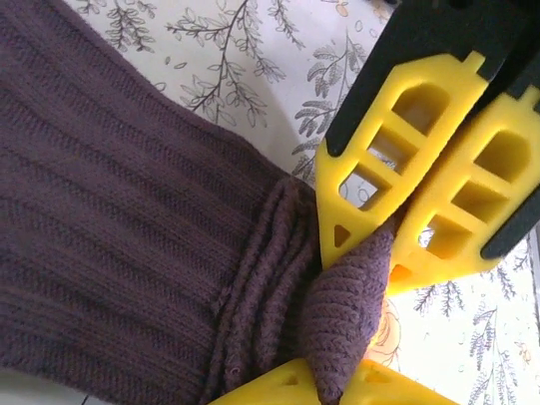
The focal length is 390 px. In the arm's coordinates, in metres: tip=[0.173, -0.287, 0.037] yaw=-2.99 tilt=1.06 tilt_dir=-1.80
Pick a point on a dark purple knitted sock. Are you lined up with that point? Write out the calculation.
Dark purple knitted sock: pixel (161, 249)
Where the gripper would land, going straight down: (330, 382)
Error right in the image ≈ -0.042 m
Error up in the image ≈ 0.029 m
Image right, in the arm's axes = (cos(yaw), sin(yaw)) = (cos(-2.99), sin(-2.99)) = (-0.989, -0.151)
Image up, in the arm's axes = (-sin(yaw), cos(yaw)) = (0.151, -0.989)
Move = error right * image right + error up * image up = -0.042 * (-0.989, -0.151) + 0.029 * (0.151, -0.989) = (0.046, -0.022) m
Goal = tip + move = (0.173, -0.287) + (0.046, -0.022) = (0.219, -0.309) m
Distance to move = sqrt(0.046^2 + (-0.022)^2) = 0.051 m
Lined up (within 0.02 m)? 0.051 >= 0.02, so no
